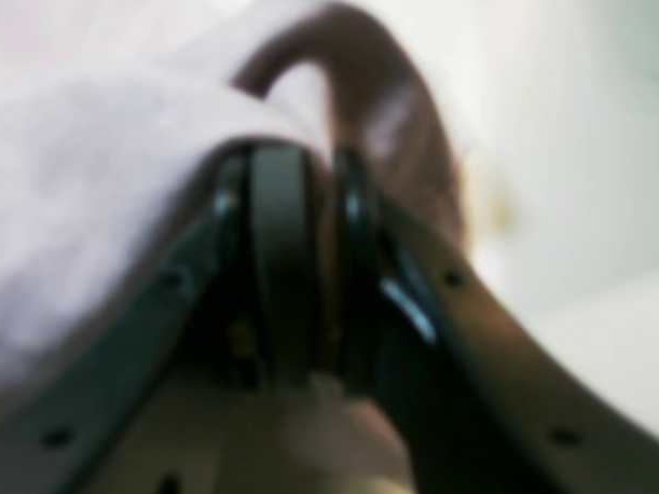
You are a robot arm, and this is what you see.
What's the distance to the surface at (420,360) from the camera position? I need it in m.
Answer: About 0.079 meters from the camera.
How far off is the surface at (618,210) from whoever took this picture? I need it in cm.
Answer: Looks like 34.3 centimeters.
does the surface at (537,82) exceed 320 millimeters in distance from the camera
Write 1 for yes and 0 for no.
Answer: 1
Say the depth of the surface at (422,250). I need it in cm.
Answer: 8.9 centimeters, roughly.
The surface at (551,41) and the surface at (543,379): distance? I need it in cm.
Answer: ~42.5 centimeters
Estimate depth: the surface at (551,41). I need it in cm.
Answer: 43.2 centimeters or so.
